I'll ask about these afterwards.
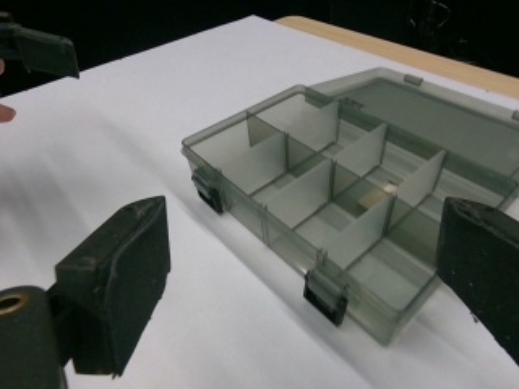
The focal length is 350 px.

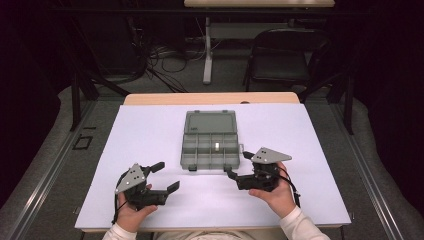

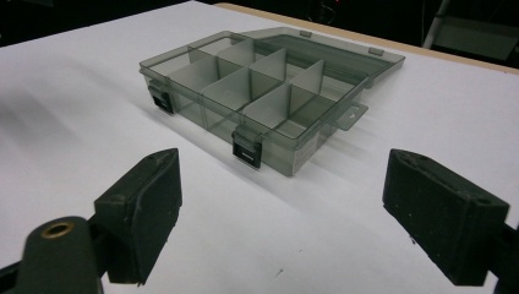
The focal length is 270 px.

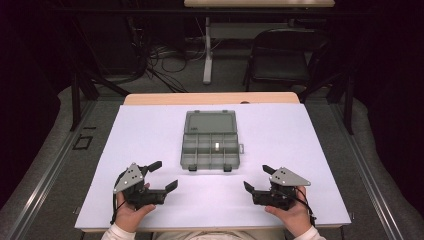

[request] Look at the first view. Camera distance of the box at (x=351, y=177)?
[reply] 9.2 inches
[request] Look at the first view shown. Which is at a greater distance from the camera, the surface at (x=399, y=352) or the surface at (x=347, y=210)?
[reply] The surface at (x=347, y=210)
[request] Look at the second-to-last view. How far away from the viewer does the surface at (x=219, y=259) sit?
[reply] 6.4 inches
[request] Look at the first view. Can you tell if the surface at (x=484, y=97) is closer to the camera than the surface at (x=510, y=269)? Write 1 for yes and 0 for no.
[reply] 0
